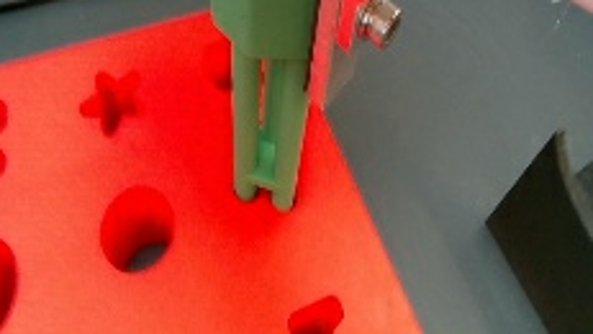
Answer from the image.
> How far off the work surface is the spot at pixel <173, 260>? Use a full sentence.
Relative to the work surface, the height of the spot at pixel <173, 260> is 5.0cm.
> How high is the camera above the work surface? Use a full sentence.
The camera is 23.0cm above the work surface.
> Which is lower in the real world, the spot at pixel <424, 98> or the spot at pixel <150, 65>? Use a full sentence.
The one that's lower is the spot at pixel <424, 98>.
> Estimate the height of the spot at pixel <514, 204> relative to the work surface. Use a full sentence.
Relative to the work surface, the height of the spot at pixel <514, 204> is 2.8cm.
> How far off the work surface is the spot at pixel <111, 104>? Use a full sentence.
The spot at pixel <111, 104> is 3.8cm above the work surface.
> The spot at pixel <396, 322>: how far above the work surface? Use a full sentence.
The spot at pixel <396, 322> is 5.0cm above the work surface.
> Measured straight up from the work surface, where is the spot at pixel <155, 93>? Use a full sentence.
Relative to the work surface, the height of the spot at pixel <155, 93> is 5.0cm.
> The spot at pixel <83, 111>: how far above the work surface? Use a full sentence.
Relative to the work surface, the height of the spot at pixel <83, 111> is 4.6cm.
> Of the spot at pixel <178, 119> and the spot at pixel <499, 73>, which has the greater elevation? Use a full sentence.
Of the spot at pixel <178, 119> and the spot at pixel <499, 73>, the spot at pixel <178, 119> is higher.
